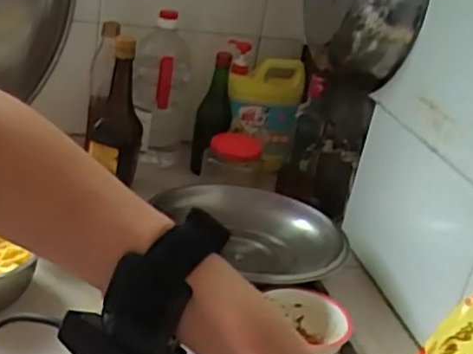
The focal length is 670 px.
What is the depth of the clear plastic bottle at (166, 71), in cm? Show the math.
Edges: (165, 9), (159, 149)
True size: about 25.4 cm
Size in pixels = sqrt((165 - 159)^2 + (149 - 9)^2) = 140 px
Depth = focal length * true size / size in pixels = 670 * 25.4 / 140 = 121.6 cm
